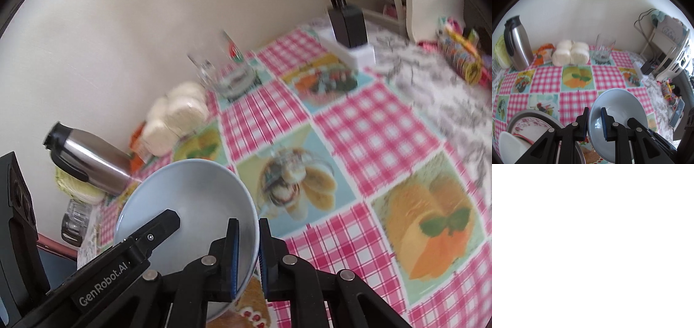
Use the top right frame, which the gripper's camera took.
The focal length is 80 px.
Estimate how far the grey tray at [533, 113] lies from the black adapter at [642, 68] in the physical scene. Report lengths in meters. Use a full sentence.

The distance from the black adapter at [642, 68] to the grey tray at [533, 113] is 0.453 meters.

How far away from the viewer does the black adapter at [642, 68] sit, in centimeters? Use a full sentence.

The distance from the camera to the black adapter at [642, 68] is 32.2 centimeters.

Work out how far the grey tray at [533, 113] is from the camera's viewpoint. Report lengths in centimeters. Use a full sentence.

From the viewpoint of this photo, the grey tray at [533, 113] is 13.5 centimeters away.

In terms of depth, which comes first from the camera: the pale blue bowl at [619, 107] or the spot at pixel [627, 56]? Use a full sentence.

Checking the pale blue bowl at [619, 107] against the spot at pixel [627, 56], the one with less depth is the pale blue bowl at [619, 107].

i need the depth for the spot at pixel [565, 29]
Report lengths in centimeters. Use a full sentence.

The distance from the camera to the spot at pixel [565, 29] is 31.3 centimeters.

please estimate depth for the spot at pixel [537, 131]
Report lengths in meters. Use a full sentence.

The spot at pixel [537, 131] lies at roughly 0.133 meters from the camera.

